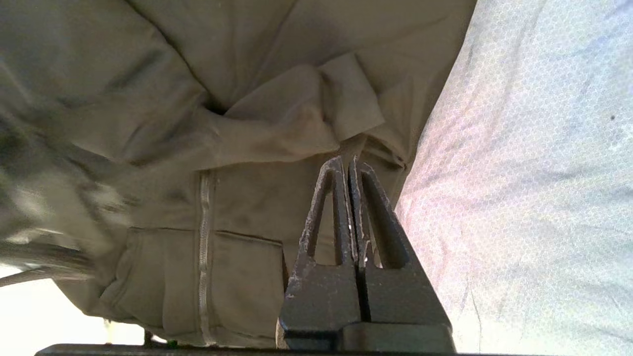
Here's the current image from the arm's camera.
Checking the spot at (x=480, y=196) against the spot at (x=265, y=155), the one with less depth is the spot at (x=265, y=155).
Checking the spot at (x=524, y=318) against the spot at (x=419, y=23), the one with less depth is the spot at (x=419, y=23).
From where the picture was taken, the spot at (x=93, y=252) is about 37.2 centimeters away.
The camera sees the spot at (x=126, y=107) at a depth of 33.9 centimeters.
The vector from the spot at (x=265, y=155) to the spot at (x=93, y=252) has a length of 24.9 centimeters.
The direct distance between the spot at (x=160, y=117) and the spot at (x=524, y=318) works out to 50.1 centimeters.
